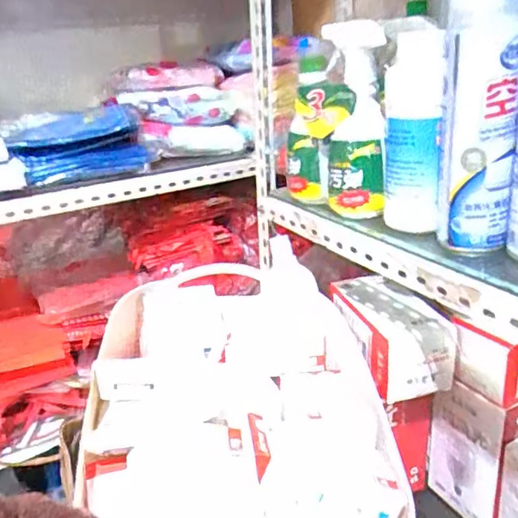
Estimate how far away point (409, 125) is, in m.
0.507
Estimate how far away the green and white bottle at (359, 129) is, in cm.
60.4
